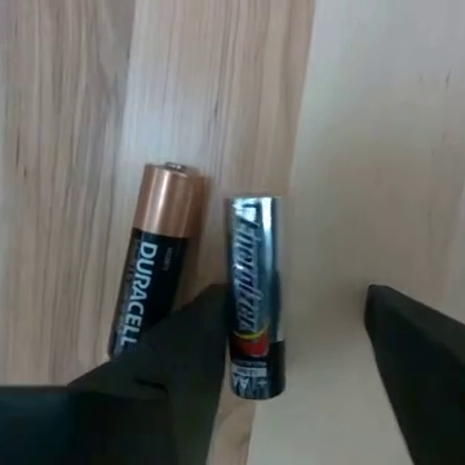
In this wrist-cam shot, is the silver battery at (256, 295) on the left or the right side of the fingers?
Left
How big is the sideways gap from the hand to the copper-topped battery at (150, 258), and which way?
Left 34mm
